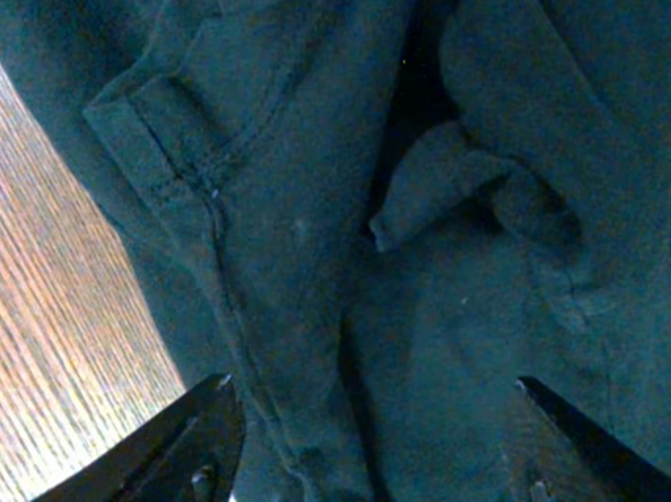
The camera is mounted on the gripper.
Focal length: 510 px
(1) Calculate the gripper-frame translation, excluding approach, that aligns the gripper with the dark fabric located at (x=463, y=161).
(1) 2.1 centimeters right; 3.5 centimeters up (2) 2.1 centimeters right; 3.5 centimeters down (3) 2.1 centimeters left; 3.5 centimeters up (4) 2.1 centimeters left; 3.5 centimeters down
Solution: 1
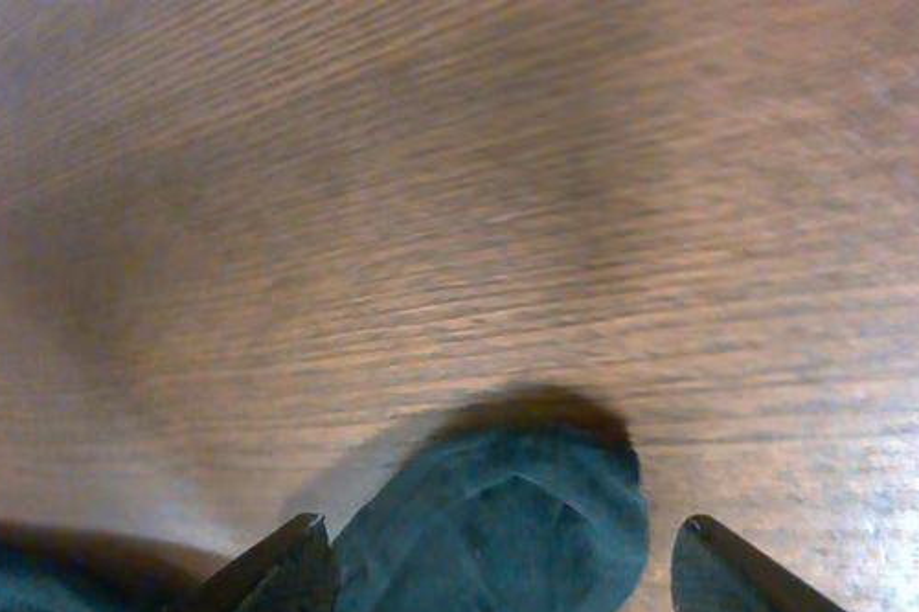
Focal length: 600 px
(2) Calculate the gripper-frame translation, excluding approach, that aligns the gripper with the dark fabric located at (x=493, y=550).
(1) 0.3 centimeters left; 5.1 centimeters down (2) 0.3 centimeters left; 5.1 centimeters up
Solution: 1
